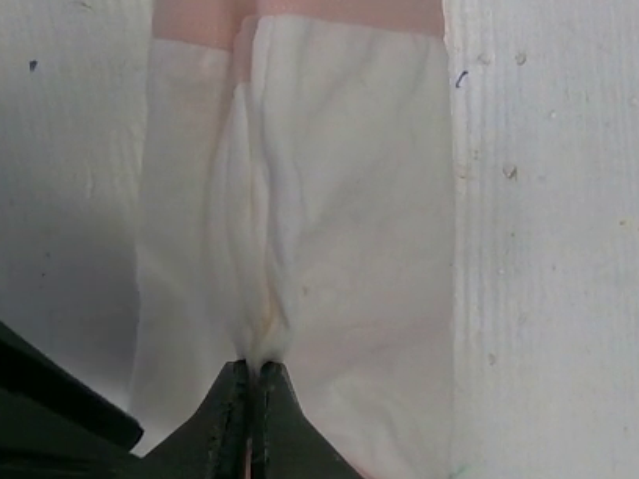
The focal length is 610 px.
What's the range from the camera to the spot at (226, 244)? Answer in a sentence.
From the lens, the spot at (226, 244) is about 0.155 meters away.
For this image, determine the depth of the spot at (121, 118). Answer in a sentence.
From where the picture was taken, the spot at (121, 118) is about 0.172 meters away.
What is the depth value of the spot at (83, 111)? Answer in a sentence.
The spot at (83, 111) has a depth from the camera of 0.171 meters.
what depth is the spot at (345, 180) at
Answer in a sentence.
Seen from the camera, the spot at (345, 180) lies at a depth of 0.156 meters.
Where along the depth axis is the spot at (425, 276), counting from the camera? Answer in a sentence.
From the lens, the spot at (425, 276) is about 0.174 meters away.
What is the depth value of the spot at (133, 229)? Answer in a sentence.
Relative to the camera, the spot at (133, 229) sits at a depth of 0.176 meters.
